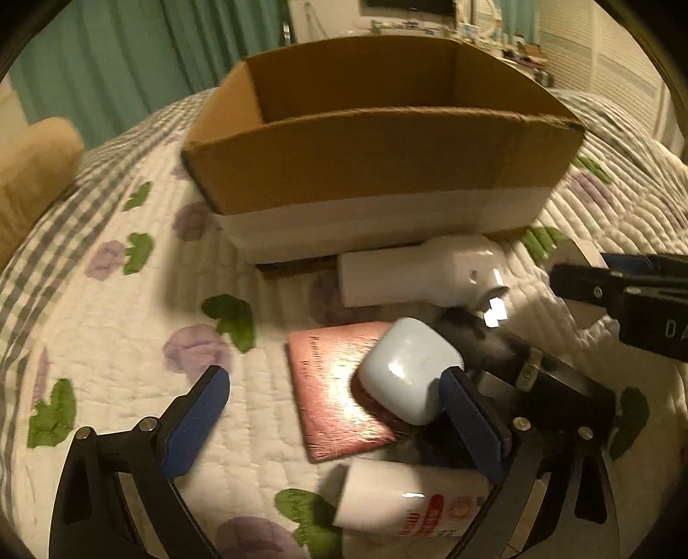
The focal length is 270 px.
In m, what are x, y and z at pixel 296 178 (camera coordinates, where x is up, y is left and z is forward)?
(0.048, 0.015, 0.101)

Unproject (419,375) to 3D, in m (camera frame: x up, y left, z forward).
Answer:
(-0.037, -0.039, 0.113)

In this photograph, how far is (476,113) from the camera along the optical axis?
0.076 meters

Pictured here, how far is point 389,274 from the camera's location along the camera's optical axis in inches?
5.52

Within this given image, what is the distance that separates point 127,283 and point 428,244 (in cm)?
19.7

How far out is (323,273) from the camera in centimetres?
17.8

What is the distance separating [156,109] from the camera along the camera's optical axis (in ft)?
3.410

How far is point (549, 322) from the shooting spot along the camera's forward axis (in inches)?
5.47

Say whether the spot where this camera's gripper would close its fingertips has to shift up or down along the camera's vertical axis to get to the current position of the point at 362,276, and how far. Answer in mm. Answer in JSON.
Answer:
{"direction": "up", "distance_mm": 45}

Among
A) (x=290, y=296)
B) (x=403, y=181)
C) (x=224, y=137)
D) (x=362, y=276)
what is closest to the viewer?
(x=224, y=137)

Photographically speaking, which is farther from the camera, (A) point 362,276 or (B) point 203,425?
(A) point 362,276

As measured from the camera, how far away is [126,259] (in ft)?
0.503

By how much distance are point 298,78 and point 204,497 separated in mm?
320

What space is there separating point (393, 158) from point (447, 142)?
0.025 m

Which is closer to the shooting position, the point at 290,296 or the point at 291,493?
the point at 291,493

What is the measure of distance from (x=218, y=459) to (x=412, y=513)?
0.089 meters

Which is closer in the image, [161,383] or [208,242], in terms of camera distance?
[161,383]

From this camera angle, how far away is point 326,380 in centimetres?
13.0

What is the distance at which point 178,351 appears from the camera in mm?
128

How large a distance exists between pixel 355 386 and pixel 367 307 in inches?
2.02

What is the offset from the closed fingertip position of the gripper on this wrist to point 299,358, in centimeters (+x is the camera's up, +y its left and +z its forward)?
(0.2, 1.7, 0.5)

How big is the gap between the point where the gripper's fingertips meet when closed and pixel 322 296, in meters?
0.051

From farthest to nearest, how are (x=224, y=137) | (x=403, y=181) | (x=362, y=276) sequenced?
1. (x=362, y=276)
2. (x=403, y=181)
3. (x=224, y=137)

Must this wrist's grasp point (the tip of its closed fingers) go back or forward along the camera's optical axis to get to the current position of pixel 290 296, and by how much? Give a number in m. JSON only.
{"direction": "forward", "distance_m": 0.039}

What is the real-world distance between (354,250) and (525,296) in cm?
12.7

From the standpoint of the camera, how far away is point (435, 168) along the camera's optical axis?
0.101 meters

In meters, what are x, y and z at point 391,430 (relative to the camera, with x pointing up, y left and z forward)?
(-0.066, -0.028, 0.115)
